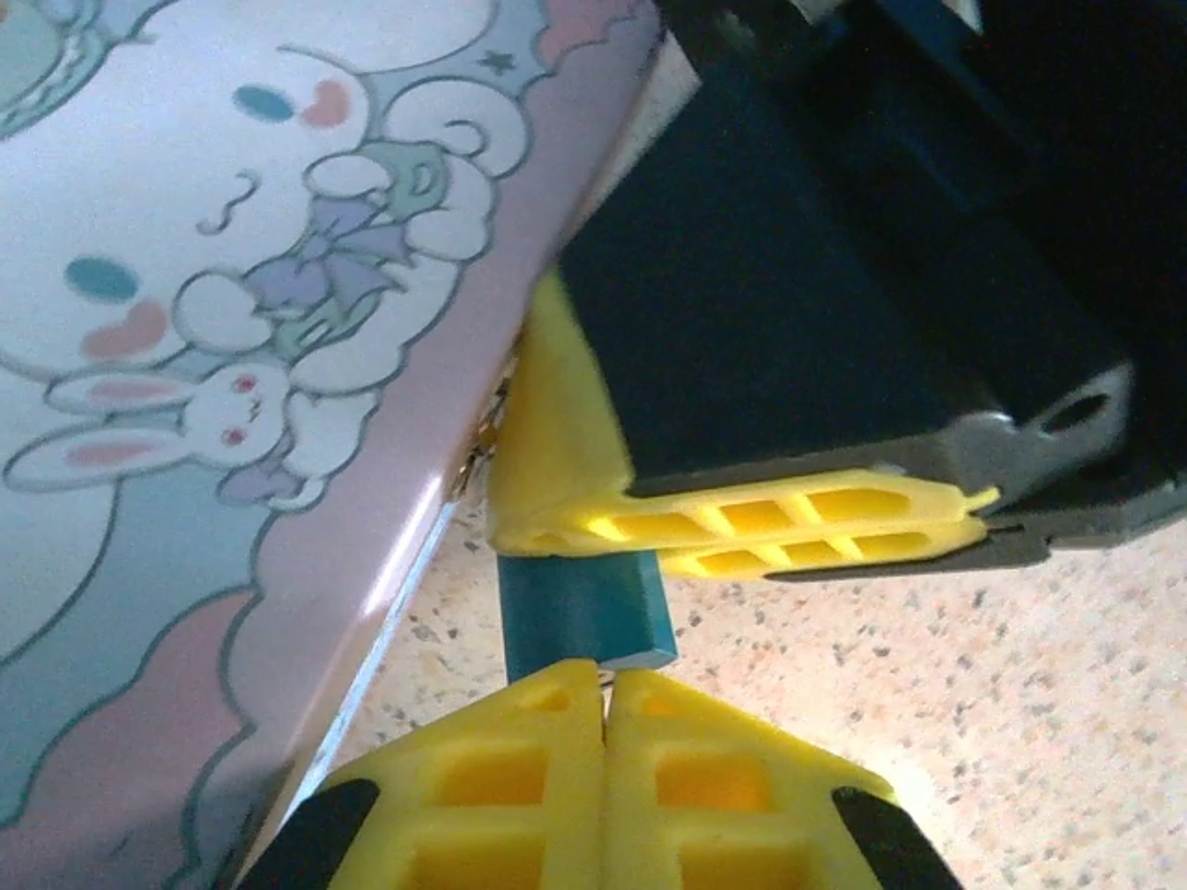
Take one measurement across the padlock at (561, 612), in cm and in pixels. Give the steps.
Physical size ~ 2.4 cm
Endpoints: (502, 618), (667, 602)
Size in pixels = sqrt((667 - 502)**2 + (618 - 602)**2) = 166 px
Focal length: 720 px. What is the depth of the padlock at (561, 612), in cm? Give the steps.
Distance = focal length * physical size / size in pixels = 720 * 2.4 / 166 = 10.4 cm
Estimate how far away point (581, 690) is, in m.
0.082
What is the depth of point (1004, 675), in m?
0.176
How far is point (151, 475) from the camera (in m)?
0.078
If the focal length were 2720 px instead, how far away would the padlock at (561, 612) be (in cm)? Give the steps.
Distance = focal length * physical size / size in pixels = 2720 * 2.4 / 166 = 39.3 cm
